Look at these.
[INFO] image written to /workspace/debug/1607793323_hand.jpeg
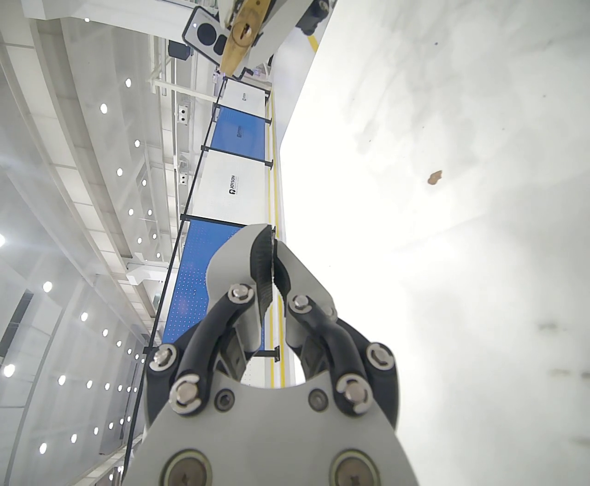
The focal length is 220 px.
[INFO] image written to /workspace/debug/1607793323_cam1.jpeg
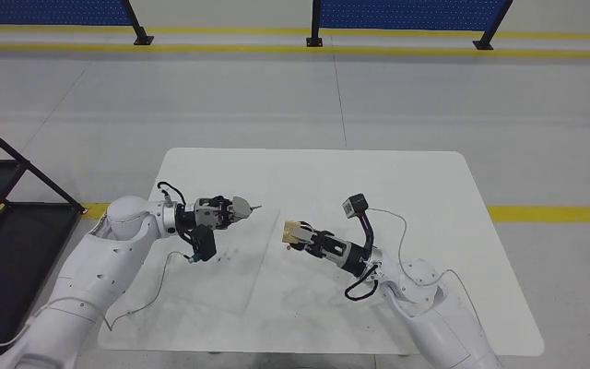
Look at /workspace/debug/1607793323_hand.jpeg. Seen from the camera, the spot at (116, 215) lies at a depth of 5.54m.
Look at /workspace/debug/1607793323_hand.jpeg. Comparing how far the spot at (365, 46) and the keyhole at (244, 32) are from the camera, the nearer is the keyhole at (244, 32).
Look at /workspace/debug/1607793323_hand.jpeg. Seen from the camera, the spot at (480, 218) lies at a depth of 0.15m.
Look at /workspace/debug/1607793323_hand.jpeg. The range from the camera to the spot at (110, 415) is 5.14m.
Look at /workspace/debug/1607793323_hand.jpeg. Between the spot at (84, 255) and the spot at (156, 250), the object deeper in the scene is the spot at (156, 250).
